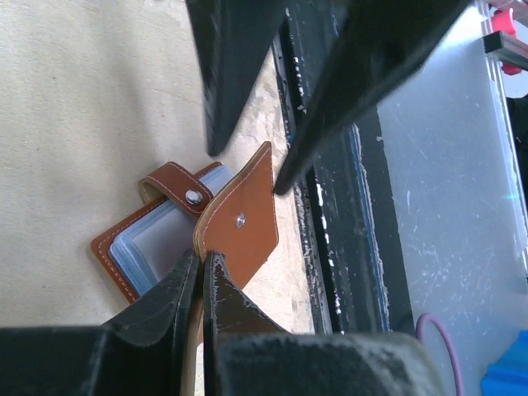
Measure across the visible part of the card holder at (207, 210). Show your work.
Actual size ~ 9.9 cm
Opposite edges: (98, 235), (274, 212)
Size in the image = sqrt((274 - 98)**2 + (235 - 212)**2) = 177 px
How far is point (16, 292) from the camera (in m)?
0.160
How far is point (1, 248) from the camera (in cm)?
15.8
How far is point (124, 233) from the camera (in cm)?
18.2
